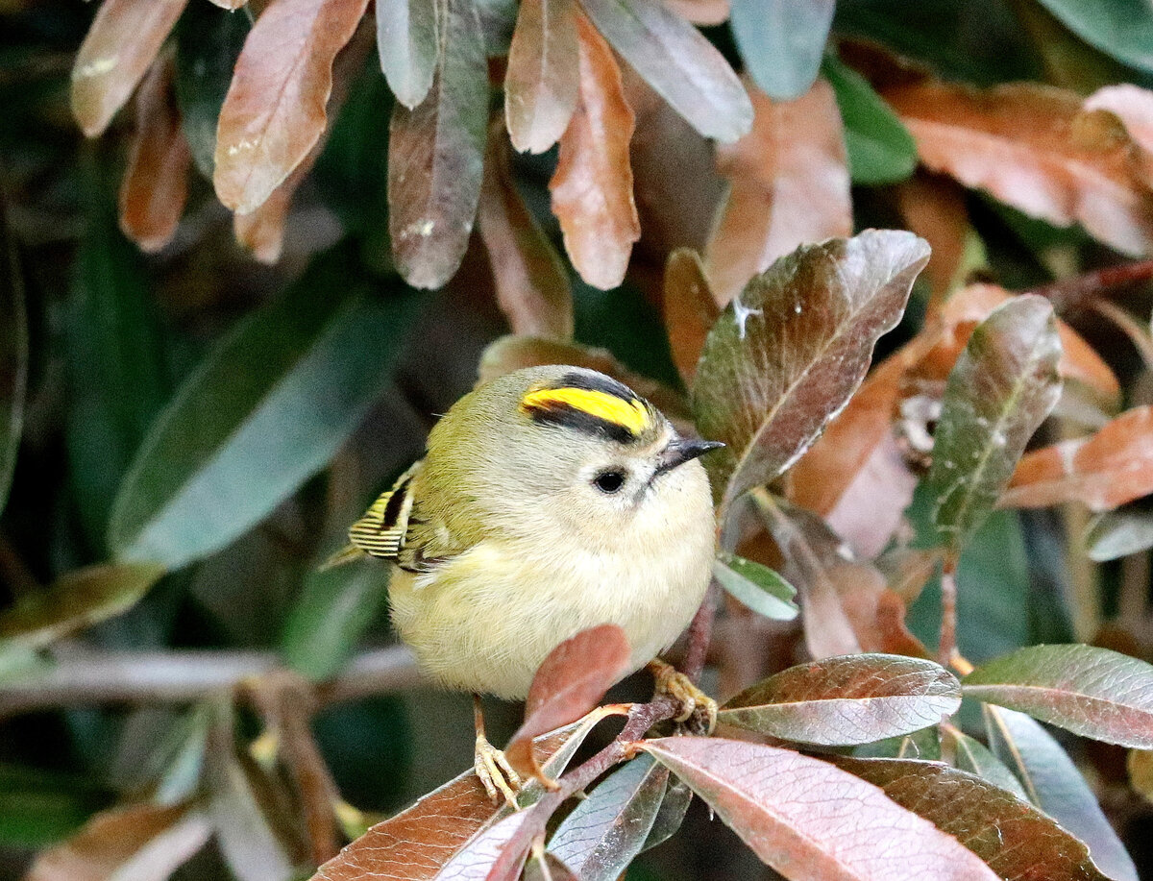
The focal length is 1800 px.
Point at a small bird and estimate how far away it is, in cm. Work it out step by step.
Pixel: (541, 535)
Endpoints: (409, 643), (669, 425)
Apparent size = sqrt((669 - 409)**2 + (643 - 425)**2) = 339 px
Actual size ~ 5.1 cm
Distance from the camera = focal length * actual size / apparent size = 1800 * 5.1 / 339 = 27.1 cm
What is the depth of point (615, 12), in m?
0.261
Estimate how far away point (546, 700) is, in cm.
20.9
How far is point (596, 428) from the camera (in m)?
0.272
